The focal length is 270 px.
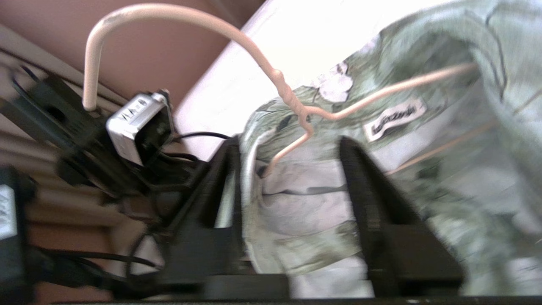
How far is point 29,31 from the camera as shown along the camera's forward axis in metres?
1.096

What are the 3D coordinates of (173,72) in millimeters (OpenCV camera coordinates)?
(-547, -449, 1516)

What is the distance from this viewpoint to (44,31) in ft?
3.674

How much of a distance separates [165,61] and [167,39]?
0.116 m

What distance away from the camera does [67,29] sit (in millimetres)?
1158

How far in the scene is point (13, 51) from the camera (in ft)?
3.206

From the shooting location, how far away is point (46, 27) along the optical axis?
1118 millimetres

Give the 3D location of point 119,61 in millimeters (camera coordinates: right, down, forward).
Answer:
(-746, -450, 1326)

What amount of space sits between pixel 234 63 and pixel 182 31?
30.62 inches

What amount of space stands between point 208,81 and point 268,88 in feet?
0.853

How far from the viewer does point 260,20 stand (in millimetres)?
854

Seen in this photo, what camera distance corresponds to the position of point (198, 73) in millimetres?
1593

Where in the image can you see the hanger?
(292, 101)

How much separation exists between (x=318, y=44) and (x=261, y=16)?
252 millimetres

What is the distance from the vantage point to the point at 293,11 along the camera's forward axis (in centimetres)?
79.5
